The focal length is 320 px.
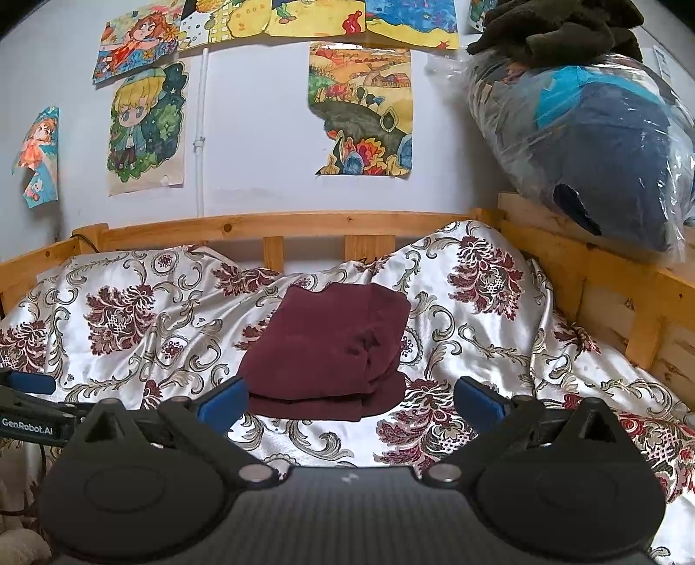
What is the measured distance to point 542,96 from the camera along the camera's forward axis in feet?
1.244

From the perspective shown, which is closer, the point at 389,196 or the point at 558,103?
the point at 558,103

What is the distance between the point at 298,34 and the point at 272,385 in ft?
2.580

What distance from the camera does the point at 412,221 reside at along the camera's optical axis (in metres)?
0.706

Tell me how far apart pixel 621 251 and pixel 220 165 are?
833mm

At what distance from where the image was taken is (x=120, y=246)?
0.653 m

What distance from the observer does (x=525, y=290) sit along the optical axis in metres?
0.510

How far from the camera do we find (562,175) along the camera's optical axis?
14.42 inches

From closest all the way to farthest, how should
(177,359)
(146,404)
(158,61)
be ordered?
(146,404) < (177,359) < (158,61)

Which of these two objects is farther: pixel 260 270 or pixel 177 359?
pixel 260 270

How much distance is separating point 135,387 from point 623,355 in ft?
2.329

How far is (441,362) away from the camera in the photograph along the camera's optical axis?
0.426 meters

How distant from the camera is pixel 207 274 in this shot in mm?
646

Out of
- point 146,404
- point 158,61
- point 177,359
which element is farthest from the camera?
point 158,61

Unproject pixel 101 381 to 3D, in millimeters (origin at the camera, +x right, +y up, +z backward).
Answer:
(-378, -119, -370)

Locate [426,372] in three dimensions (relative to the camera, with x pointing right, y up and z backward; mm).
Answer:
(103, -96, -429)

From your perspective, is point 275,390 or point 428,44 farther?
point 428,44

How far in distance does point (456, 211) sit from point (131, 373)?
78.7 cm

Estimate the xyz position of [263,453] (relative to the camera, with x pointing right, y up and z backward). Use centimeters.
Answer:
(-9.4, -16.0, -30.6)

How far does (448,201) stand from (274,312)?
1.692 feet

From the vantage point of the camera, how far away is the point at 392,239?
2.360 ft

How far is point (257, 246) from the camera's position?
0.715 metres

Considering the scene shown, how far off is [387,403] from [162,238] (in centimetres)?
64.0
